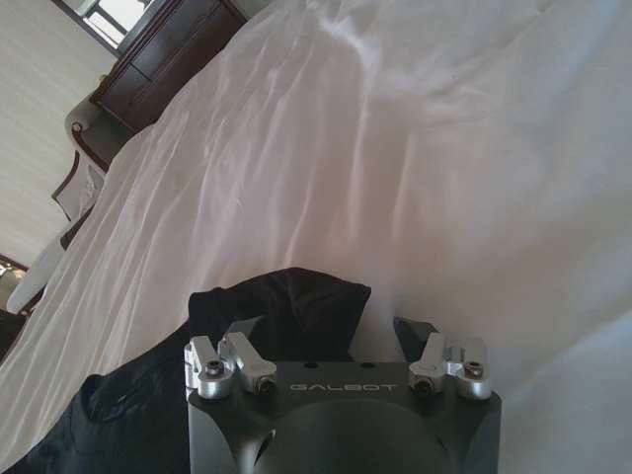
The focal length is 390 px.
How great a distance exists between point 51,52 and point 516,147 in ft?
11.912

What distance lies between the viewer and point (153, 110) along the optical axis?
108.97 inches

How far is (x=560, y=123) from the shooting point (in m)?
0.199

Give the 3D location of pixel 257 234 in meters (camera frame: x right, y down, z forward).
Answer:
(-0.050, -0.006, 0.360)

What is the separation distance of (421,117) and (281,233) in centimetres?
14.7

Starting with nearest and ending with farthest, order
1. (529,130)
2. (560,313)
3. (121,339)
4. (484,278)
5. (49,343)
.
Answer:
(560,313) < (484,278) < (529,130) < (121,339) < (49,343)

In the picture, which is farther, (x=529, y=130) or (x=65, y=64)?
(x=65, y=64)

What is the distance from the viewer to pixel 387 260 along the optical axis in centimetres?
23.9

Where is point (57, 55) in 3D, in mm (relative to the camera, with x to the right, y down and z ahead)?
(-1915, -1397, 2894)

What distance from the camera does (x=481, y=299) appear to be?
181mm

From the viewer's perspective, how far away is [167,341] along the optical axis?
0.339 m

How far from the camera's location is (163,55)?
257.9cm

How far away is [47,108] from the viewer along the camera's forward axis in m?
3.095

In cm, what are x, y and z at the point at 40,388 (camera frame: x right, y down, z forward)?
(-37.7, 20.6, 53.5)

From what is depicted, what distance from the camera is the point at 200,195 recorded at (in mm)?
527

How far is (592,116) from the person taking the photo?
18.8 cm

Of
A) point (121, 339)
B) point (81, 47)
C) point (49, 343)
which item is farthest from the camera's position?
point (81, 47)

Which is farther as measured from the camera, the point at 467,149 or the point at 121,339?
the point at 121,339

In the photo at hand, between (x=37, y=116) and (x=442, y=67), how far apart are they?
3.754 meters

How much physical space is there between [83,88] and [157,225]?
124.86 inches

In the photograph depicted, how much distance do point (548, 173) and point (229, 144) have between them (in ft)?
1.472

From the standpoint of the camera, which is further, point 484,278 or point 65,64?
point 65,64

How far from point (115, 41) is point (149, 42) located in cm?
55.6
